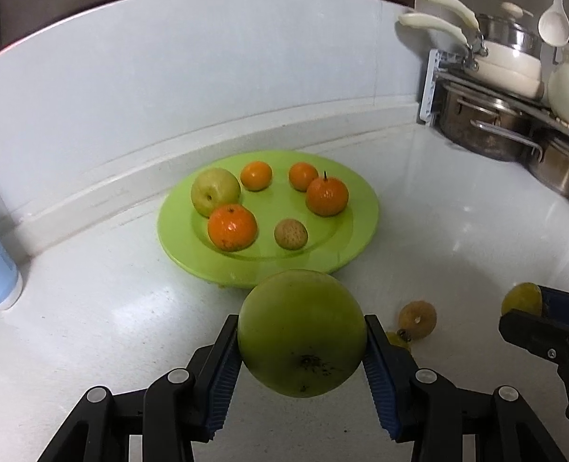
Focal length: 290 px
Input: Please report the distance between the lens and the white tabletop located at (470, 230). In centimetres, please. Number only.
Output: 27.6
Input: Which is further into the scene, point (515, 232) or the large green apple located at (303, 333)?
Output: point (515, 232)
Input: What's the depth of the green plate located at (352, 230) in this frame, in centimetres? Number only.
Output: 25.7
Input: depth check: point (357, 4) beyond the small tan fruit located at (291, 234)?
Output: yes
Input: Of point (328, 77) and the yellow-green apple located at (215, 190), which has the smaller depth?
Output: yellow-green apple located at (215, 190)
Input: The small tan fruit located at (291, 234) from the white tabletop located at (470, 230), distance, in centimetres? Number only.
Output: 20.4
